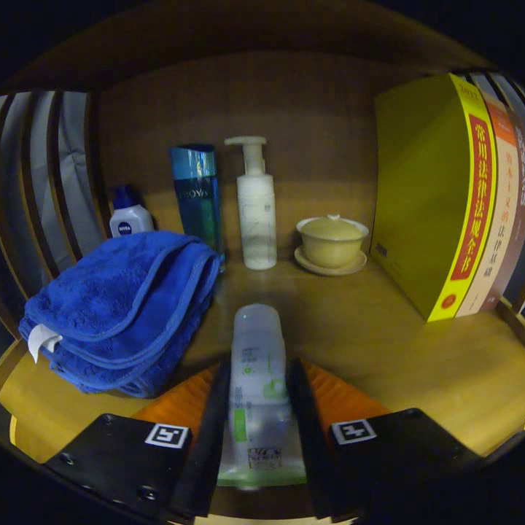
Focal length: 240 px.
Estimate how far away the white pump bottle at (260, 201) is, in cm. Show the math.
Physical span: about 4.3 cm
Edge pixels: (238, 205), (275, 199)
Span in the image = sqrt((275 - 238)^2 + (205 - 199)^2) = 37 px
Depth = focal length * physical span / span in the image = 240 * 4.3 / 37 = 27.9 cm
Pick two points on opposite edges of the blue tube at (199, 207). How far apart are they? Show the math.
Physical span: about 4.5 cm
Edge pixels: (179, 210), (219, 205)
Span in the image = sqrt((219 - 179)^2 + (210 - 205)^2) = 40 px
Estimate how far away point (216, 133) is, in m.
0.252
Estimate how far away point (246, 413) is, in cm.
9.9
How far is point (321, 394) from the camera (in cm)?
9.9
